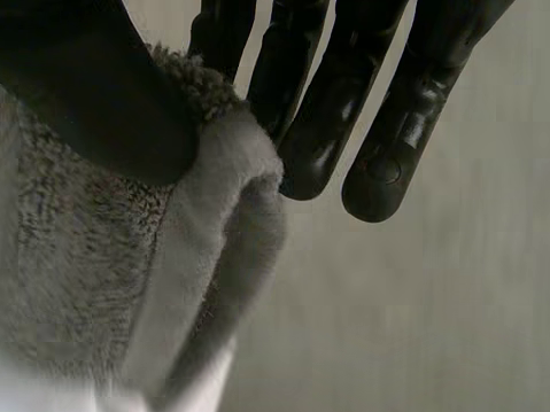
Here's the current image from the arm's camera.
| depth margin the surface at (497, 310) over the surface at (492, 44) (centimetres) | 13.8 |
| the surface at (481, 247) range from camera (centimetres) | 67.1 |
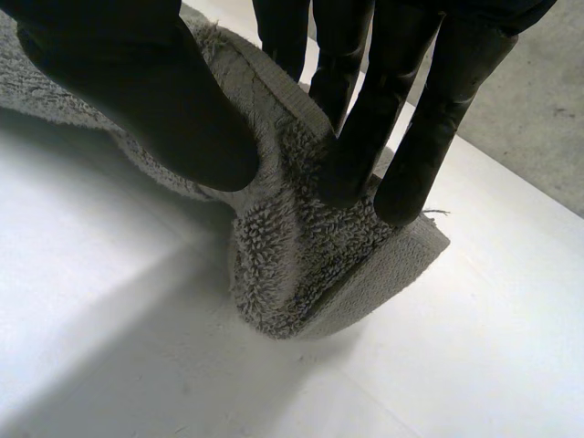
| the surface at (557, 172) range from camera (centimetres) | 55.8 |
